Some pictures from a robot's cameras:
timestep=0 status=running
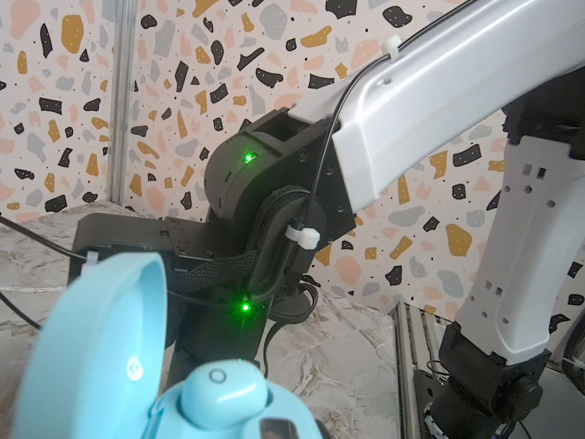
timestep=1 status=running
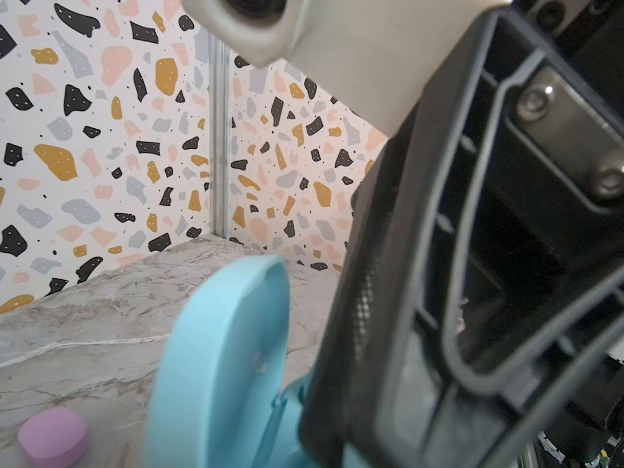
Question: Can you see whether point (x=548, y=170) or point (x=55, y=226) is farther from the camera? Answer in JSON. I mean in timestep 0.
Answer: {"value": "point (x=55, y=226)"}

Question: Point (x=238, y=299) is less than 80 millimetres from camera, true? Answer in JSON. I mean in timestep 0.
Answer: {"value": false}

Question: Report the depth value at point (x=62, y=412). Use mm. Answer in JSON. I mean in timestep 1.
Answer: {"value_mm": 328}

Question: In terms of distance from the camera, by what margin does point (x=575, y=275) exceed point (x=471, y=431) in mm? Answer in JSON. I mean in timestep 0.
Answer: {"value_mm": 267}

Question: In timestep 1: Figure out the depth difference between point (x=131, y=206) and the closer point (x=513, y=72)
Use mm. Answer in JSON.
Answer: {"value_mm": 609}

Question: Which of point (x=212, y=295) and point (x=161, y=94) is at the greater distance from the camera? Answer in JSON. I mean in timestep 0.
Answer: {"value": "point (x=161, y=94)"}

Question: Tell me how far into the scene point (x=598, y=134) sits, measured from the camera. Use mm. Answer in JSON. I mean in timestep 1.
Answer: {"value_mm": 57}

